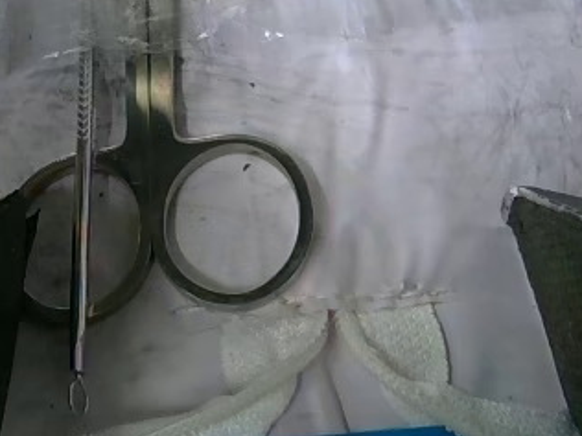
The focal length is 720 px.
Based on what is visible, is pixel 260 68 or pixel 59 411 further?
pixel 260 68

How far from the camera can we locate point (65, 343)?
0.312 feet

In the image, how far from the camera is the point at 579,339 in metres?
0.10

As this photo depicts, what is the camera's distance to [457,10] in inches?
4.88

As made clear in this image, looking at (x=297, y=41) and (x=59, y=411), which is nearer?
(x=59, y=411)

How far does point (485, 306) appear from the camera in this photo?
102mm

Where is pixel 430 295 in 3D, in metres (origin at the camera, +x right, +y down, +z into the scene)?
(0.018, 0.010, 0.102)

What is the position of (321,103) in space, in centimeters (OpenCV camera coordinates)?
(0.5, -1.8, 11.4)

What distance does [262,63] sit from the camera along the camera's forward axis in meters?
0.12

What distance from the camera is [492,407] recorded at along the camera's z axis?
96 mm

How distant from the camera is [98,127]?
0.358 feet

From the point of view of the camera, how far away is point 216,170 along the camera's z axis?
0.357 ft

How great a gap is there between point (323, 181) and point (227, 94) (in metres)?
0.02

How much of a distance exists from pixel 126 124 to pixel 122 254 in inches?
0.85

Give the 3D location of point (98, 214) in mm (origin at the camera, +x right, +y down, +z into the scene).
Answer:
(-28, -1, 104)

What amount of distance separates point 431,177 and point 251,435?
0.149ft

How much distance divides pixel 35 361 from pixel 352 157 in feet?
0.18

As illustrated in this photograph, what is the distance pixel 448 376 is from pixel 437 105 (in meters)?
0.04

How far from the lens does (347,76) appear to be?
0.383ft
